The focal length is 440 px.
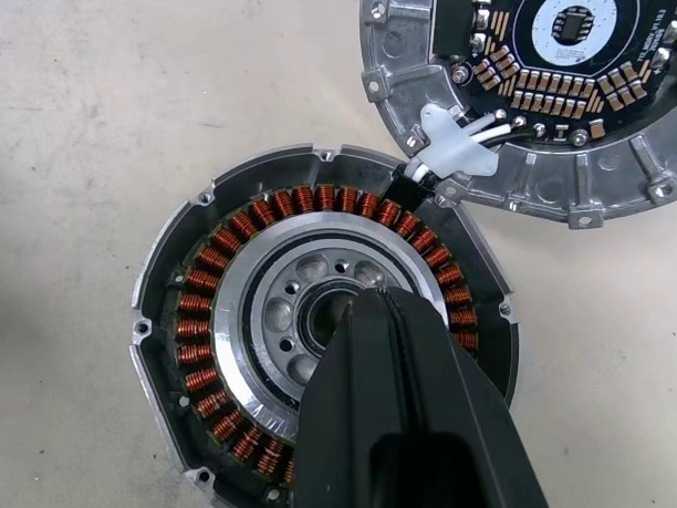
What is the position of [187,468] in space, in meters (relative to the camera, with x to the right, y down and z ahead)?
(-0.031, 0.044, 0.089)

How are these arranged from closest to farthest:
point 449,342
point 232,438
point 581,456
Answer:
point 449,342 → point 232,438 → point 581,456

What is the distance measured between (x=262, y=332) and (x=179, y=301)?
0.021 meters

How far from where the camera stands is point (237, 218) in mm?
113

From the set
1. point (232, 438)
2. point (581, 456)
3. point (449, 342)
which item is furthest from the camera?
point (581, 456)

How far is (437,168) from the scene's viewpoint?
116 millimetres

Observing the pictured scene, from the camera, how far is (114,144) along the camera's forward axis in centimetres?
13.5

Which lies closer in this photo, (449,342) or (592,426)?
(449,342)

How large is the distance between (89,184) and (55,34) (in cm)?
5.7

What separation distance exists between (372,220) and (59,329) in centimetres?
9.1

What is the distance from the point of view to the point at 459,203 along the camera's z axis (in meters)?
0.120

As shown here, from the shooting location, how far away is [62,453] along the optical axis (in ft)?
0.356

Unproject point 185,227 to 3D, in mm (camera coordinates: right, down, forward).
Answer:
(-38, -6, 106)

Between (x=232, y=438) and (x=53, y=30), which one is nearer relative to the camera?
(x=232, y=438)

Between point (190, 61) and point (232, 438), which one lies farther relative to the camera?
point (190, 61)

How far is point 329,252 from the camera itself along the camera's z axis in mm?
115

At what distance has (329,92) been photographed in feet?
0.515

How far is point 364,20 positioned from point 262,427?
98 millimetres

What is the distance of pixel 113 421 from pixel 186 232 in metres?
0.055

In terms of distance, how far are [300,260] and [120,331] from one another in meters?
0.055

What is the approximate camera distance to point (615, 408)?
144mm

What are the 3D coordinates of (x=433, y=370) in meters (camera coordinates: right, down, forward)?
(0.014, 0.017, 0.065)

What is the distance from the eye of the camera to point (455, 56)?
0.105 metres
